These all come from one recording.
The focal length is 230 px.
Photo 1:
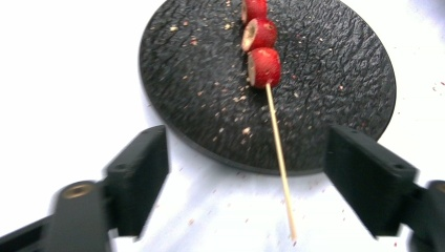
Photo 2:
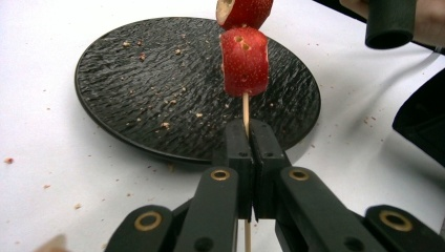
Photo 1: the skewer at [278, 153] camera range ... 149 mm
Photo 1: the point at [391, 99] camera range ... 175 mm
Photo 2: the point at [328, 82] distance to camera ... 264 mm
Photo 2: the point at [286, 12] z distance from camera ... 409 mm
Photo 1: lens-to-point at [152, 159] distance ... 82 mm
